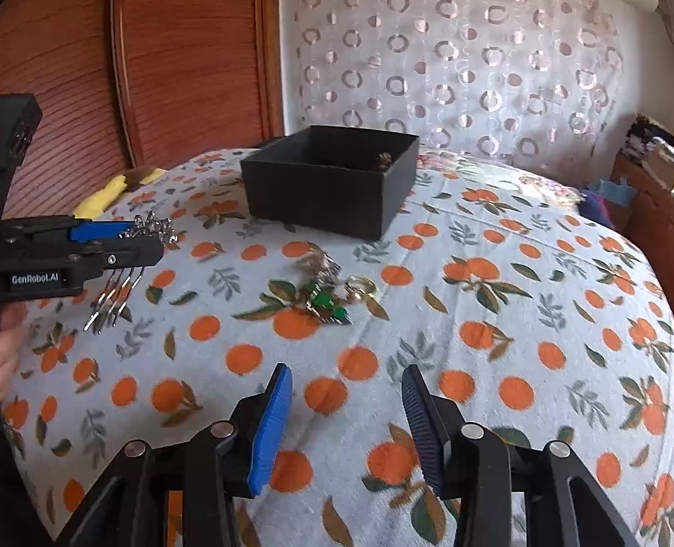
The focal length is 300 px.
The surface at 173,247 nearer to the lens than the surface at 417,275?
No
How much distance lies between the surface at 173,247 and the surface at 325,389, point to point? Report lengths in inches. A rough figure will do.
About 8 inches apart.
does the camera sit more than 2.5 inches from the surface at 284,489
Yes
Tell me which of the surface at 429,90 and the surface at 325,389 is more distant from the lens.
The surface at 429,90.
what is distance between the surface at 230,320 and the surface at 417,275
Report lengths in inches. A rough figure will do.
It comes to 5 inches.
